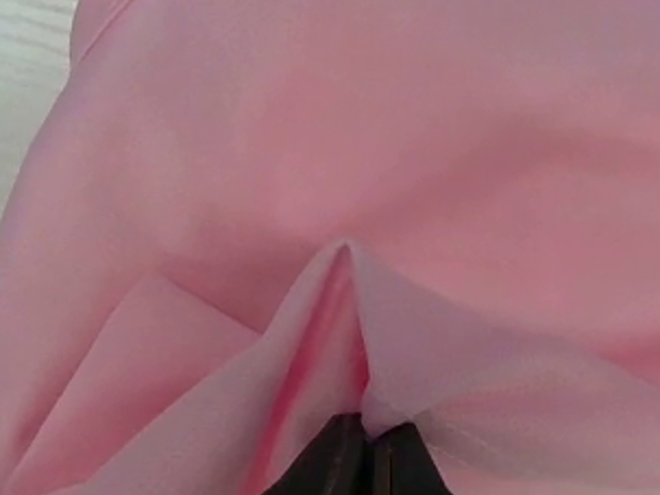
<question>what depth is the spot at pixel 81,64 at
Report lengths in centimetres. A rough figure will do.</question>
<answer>~21 centimetres</answer>
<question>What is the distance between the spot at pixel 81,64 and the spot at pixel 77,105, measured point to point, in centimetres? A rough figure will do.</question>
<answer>~1 centimetre</answer>
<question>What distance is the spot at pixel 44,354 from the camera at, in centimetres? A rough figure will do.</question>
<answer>~20 centimetres</answer>
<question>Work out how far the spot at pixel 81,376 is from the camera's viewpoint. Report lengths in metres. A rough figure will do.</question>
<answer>~0.20 metres</answer>
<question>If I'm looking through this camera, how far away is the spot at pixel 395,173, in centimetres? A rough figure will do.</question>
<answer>~21 centimetres</answer>
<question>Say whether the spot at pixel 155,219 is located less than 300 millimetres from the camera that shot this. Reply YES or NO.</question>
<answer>YES</answer>
